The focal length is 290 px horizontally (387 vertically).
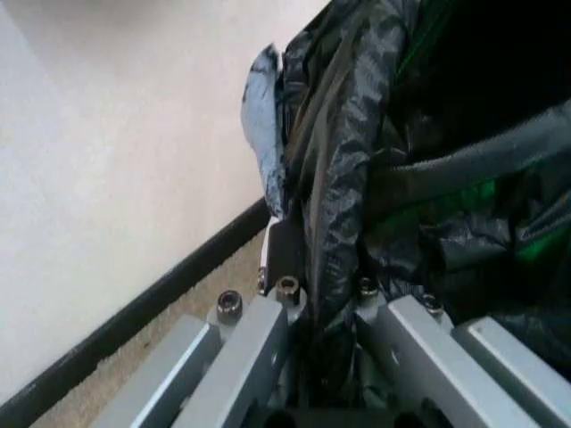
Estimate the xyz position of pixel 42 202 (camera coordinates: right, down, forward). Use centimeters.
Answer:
(-30.0, -1.3, 35.9)

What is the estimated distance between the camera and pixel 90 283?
43.5cm

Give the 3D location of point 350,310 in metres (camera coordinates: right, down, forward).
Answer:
(0.023, 0.024, 0.097)

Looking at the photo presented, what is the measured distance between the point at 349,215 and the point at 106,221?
0.423 metres

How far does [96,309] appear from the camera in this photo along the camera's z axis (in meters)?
0.457

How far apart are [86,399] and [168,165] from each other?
31.1cm

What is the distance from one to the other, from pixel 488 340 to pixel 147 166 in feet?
1.418

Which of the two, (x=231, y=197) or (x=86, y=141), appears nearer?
(x=86, y=141)

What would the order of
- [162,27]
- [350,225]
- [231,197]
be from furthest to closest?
[231,197] > [162,27] > [350,225]

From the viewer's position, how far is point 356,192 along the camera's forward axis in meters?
0.092

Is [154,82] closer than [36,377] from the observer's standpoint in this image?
Yes

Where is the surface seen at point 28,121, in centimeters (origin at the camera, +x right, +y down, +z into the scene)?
(-28.4, -8.0, 32.2)

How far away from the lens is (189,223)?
498 mm

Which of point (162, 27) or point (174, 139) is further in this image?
point (174, 139)

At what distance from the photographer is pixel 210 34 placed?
15.48 inches

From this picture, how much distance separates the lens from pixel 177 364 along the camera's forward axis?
71 mm

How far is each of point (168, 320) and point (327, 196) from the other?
19.56 inches

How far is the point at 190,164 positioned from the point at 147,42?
144 millimetres

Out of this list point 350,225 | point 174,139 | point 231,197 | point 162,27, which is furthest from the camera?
point 231,197

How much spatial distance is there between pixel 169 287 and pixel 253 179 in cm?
21.1

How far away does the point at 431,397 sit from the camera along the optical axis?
7.1 centimetres

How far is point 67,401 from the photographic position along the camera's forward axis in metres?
0.463

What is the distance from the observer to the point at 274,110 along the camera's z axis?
6.20 inches
